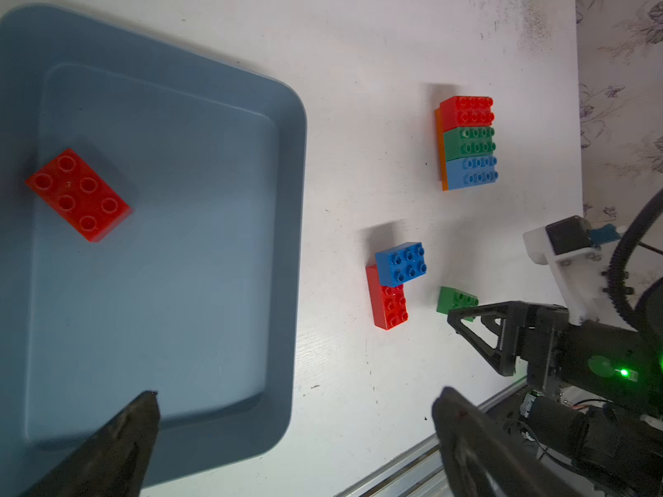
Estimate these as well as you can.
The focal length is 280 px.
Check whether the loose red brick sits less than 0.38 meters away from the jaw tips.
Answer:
yes
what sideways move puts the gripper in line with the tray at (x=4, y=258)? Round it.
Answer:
Maybe 0.17 meters to the left.
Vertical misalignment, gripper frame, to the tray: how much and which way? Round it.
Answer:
Shift 0.01 meters up to line up.
